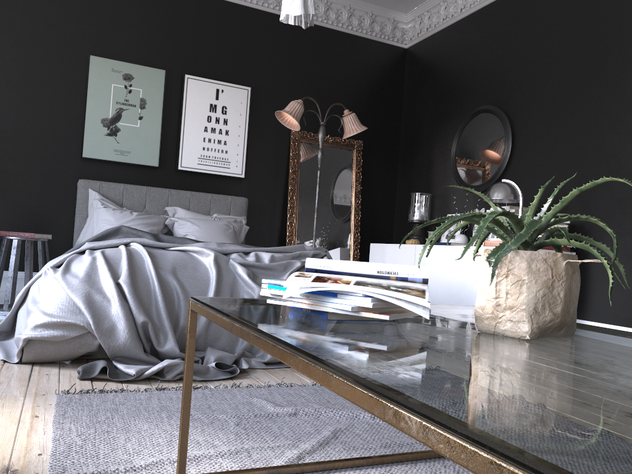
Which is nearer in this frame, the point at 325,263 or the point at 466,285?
the point at 325,263

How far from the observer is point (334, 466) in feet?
5.96

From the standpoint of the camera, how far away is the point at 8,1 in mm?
5344

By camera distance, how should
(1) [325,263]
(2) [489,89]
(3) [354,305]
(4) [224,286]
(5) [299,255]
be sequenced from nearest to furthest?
(3) [354,305] < (1) [325,263] < (4) [224,286] < (5) [299,255] < (2) [489,89]

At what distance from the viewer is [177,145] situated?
6.05 metres

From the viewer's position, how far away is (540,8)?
17.1ft

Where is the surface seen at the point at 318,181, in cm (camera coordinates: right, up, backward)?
(2, 73, -604)

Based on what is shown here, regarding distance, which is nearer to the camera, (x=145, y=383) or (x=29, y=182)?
(x=145, y=383)

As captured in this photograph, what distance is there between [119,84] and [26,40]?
933mm

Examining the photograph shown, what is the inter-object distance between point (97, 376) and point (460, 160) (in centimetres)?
457

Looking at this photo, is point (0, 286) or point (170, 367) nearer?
point (170, 367)

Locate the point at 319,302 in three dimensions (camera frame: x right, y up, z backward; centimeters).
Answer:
(1, -12, -124)

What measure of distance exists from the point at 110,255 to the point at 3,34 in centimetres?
340

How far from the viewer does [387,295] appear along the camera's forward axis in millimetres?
1167

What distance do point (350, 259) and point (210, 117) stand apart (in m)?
2.37

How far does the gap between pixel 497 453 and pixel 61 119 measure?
5971mm

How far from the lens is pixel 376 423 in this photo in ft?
7.73

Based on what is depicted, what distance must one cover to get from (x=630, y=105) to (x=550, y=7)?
1.40m

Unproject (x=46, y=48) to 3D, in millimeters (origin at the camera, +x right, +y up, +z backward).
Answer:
(-2704, 2002, -5492)

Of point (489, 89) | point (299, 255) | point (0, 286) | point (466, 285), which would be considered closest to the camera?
point (299, 255)

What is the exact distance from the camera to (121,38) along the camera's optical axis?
578cm

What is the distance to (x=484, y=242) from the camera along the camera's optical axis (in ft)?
15.5

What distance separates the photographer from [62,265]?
3.43 meters
